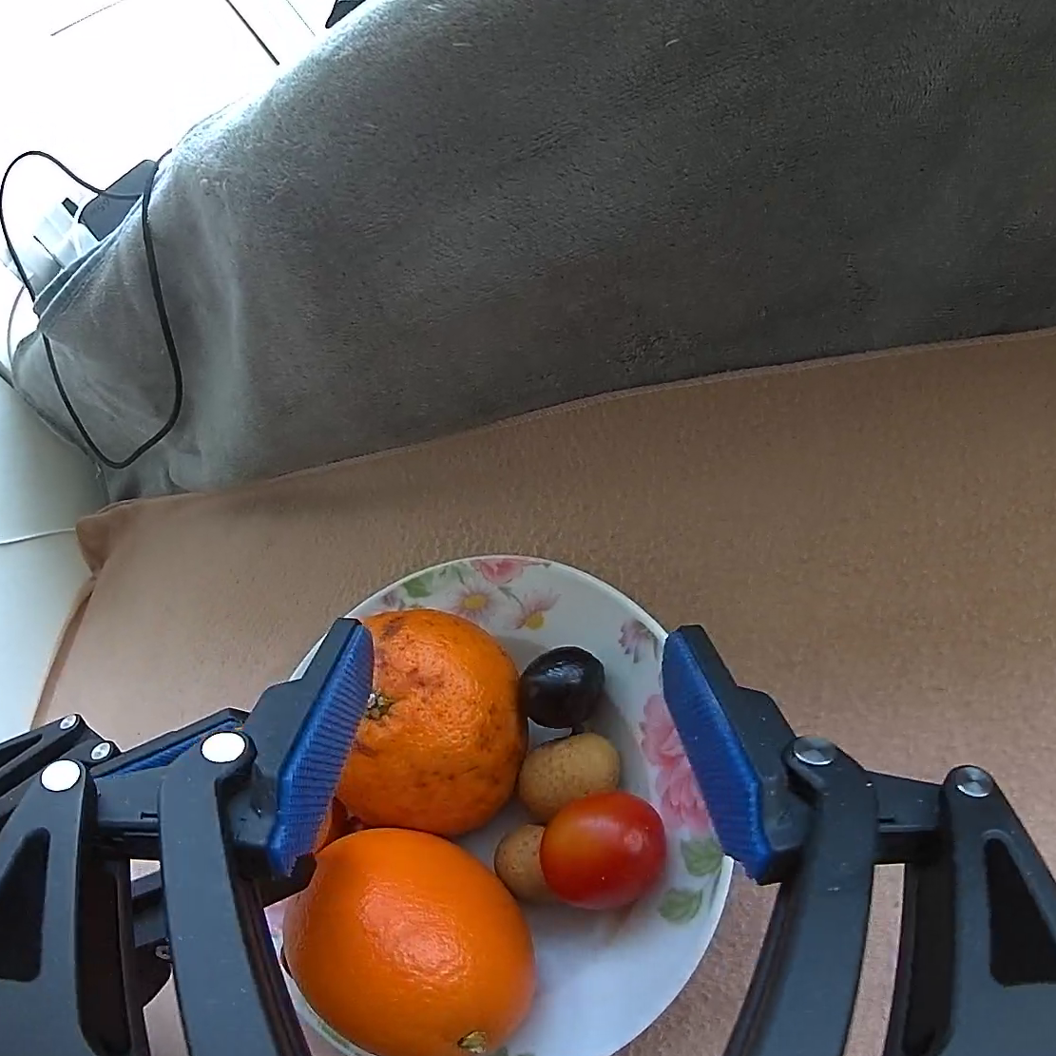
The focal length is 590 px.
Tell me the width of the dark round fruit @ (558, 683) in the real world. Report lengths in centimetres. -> 2.3 cm
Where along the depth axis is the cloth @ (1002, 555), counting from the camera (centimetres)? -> 12.9 cm
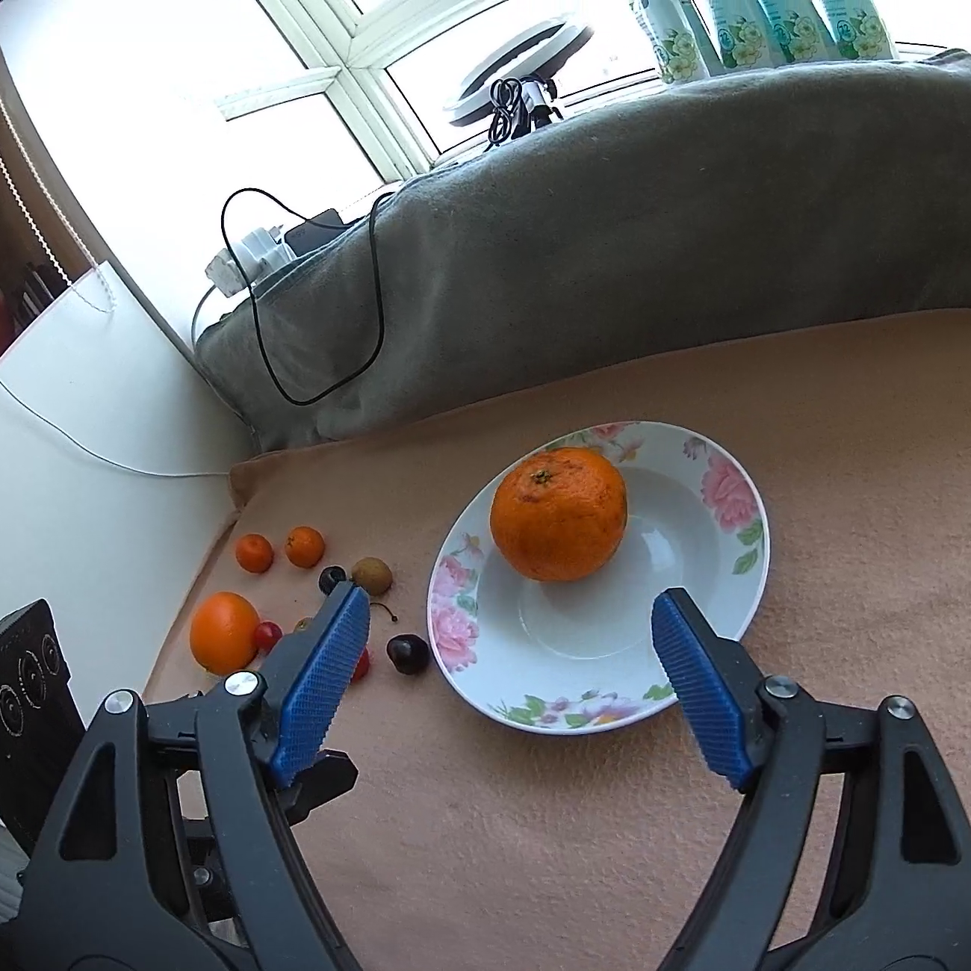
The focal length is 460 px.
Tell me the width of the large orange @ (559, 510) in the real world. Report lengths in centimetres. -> 6.8 cm
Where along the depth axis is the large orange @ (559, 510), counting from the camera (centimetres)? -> 21.2 cm
